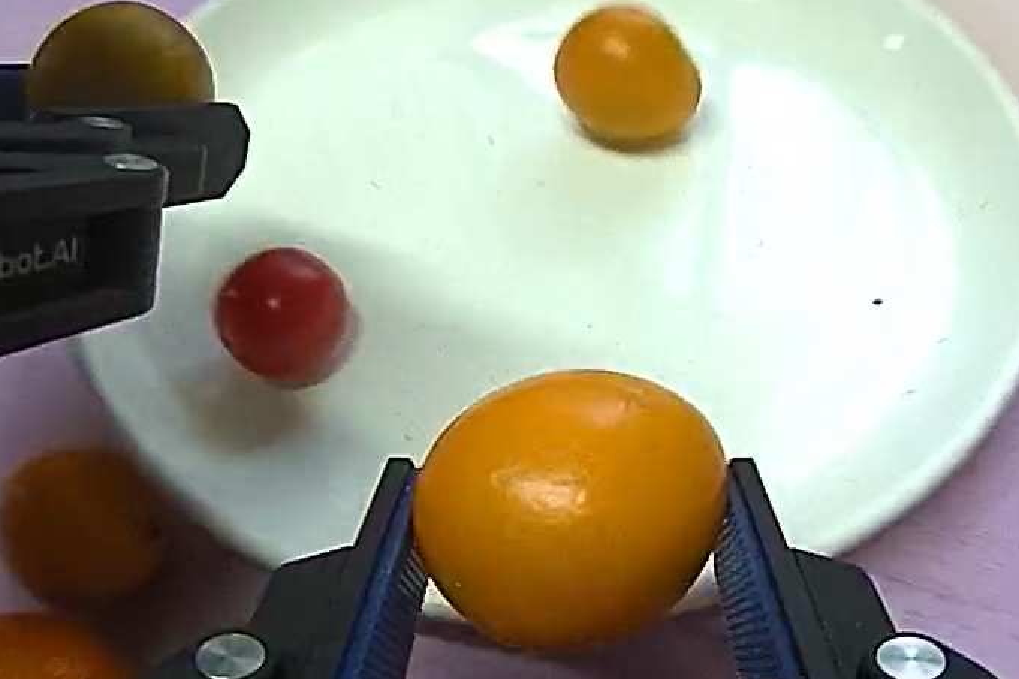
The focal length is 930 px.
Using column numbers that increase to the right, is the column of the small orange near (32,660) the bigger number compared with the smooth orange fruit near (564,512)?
no
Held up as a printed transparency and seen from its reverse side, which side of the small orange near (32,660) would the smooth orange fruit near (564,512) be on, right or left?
left
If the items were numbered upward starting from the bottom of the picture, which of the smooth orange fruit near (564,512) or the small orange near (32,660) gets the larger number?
the smooth orange fruit
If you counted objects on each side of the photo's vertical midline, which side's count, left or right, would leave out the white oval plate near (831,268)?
left
